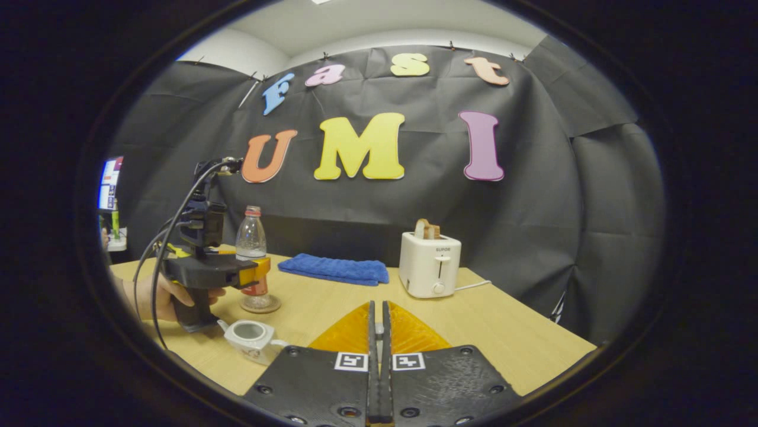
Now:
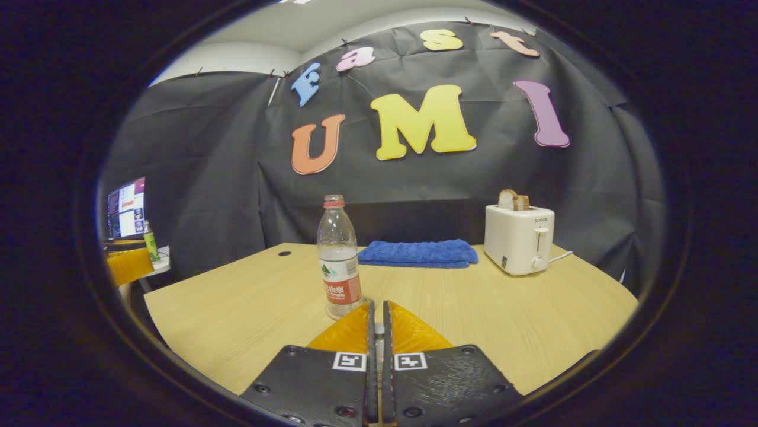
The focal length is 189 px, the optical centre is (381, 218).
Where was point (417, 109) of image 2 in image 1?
[358, 134]
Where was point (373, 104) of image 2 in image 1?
[322, 125]
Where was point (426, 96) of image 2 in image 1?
[370, 122]
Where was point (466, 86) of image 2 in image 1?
[412, 116]
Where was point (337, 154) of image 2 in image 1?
[282, 168]
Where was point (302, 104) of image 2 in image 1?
[266, 113]
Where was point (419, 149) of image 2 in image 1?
[351, 173]
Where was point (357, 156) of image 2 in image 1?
[298, 172]
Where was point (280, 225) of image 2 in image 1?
[224, 227]
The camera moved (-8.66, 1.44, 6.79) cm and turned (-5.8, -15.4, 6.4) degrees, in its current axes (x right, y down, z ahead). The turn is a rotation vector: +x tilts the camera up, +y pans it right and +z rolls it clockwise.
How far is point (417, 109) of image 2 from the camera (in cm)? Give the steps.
Same point in image 1: (358, 134)
Lens distortion: too large to triangulate
Estimated depth ≈ 60.5 cm
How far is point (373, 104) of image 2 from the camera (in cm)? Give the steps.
Same point in image 1: (322, 125)
Lens distortion: too large to triangulate
Estimated depth ≈ 68.1 cm
